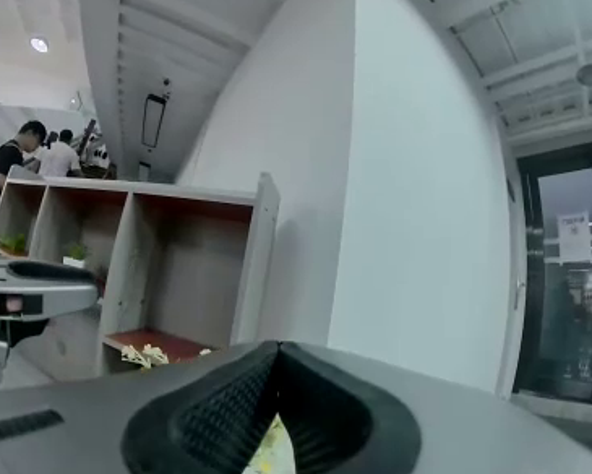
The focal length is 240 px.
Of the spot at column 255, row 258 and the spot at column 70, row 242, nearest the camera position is the spot at column 255, row 258.
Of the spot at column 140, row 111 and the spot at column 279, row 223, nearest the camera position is the spot at column 279, row 223.
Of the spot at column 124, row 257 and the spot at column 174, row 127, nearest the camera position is the spot at column 124, row 257.
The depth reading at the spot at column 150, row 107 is 199 cm.
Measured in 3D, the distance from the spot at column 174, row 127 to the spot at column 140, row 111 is 49 cm.
